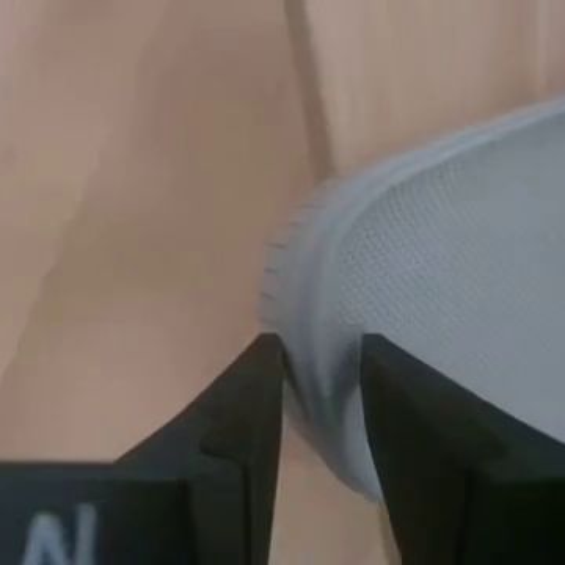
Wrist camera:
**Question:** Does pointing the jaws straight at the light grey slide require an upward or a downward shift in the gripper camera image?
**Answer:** Up.

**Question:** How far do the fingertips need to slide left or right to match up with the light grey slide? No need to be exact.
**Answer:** Right 7 centimetres.

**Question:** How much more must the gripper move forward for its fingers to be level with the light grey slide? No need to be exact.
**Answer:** 4 centimetres.

